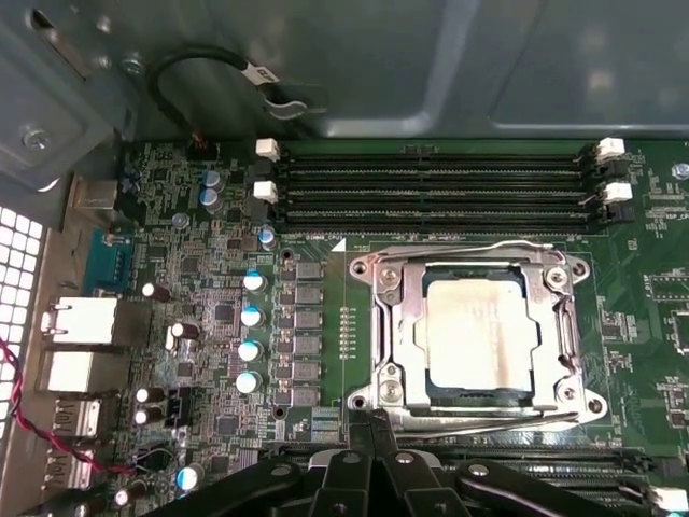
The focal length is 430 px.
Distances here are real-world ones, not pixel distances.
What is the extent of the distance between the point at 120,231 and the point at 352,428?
0.440ft

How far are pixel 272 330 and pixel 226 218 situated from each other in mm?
56

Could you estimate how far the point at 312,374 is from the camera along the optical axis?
0.557 feet

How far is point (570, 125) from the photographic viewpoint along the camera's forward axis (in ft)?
0.625

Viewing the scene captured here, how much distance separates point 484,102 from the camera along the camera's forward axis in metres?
0.176

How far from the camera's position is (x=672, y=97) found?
0.171 metres

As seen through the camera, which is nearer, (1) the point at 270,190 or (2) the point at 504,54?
(2) the point at 504,54

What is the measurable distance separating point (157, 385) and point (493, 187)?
168 mm

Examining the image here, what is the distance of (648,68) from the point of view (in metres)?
0.154

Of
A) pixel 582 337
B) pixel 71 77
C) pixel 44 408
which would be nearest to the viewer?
pixel 71 77

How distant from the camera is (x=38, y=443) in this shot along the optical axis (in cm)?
15.0

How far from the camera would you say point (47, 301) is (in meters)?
0.155

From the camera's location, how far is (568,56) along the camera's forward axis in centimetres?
14.9

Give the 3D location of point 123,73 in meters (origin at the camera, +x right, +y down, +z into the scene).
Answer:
(-0.081, -0.069, 0.153)

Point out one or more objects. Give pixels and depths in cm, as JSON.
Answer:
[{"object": "motherboard", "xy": [312, 323], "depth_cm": 17.5}, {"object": "cpu cover", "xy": [401, 323], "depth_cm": 17.3}]

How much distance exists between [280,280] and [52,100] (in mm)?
101

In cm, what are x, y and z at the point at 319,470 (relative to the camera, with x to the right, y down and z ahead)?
(-0.7, 5.4, 11.1)

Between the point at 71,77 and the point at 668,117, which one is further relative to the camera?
the point at 668,117
